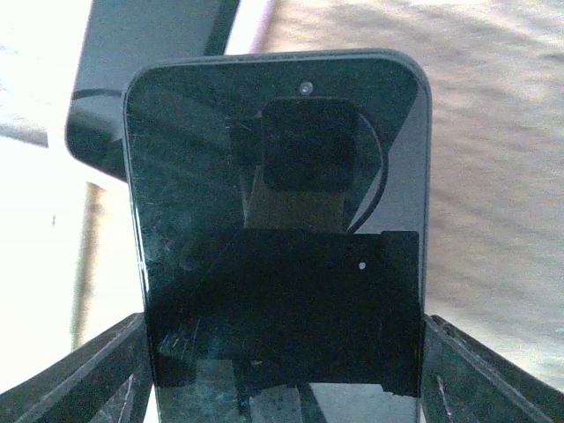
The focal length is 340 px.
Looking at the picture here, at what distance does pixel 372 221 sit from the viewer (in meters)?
0.082

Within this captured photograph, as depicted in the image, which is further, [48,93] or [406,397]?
[48,93]

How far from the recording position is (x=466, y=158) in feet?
0.380

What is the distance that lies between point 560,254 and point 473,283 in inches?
1.08

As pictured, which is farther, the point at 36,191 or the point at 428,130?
the point at 36,191

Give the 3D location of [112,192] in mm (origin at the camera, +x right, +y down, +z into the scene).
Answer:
(-76, -9, 156)

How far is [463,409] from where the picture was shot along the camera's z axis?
72 millimetres

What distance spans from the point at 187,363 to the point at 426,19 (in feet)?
0.429

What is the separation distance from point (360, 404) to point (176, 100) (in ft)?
0.292

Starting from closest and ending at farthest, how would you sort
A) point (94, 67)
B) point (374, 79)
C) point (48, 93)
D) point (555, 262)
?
point (374, 79) → point (555, 262) → point (94, 67) → point (48, 93)

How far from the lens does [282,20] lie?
0.420 feet

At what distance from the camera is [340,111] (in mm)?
77

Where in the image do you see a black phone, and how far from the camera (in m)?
(278, 176), 0.081 m

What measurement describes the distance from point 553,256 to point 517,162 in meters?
0.033

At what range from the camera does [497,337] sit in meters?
0.119

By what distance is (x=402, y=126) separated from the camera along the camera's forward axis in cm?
7.7

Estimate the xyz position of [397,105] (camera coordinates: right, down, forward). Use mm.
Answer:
(26, -24, 76)

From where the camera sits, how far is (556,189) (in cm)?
11.0
